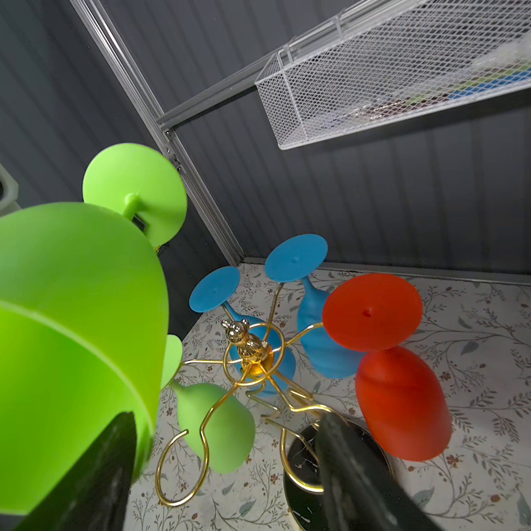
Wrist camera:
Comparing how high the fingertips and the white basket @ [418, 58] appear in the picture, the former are lower.
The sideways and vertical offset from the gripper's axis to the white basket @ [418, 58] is 9.1 inches to the right and 5.0 inches up.
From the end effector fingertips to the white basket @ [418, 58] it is 17.3 inches.
